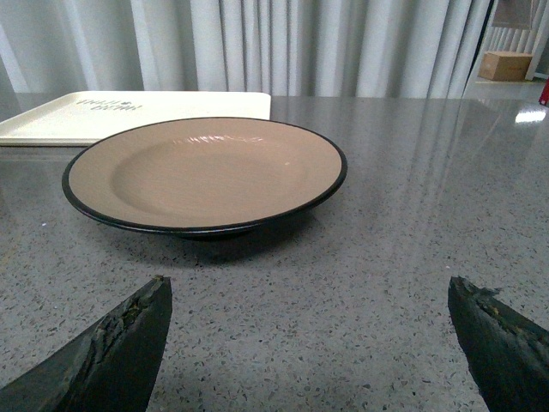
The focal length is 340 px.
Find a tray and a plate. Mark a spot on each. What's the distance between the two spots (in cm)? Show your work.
Tray: pixel (82, 118), depth ~ 54.5 cm
Plate: pixel (204, 176), depth ~ 31.9 cm
Difference in the image plane ~ 27.0 cm
Depth difference = 54.5 - 31.9 = 22.6 cm
Distance = sqrt(difference in the image plane**2 + depth difference**2) = sqrt(27.0**2 + 22.6**2) = 35.2 cm
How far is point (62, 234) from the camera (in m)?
0.27
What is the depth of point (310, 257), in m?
0.25
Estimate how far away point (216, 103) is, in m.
0.63
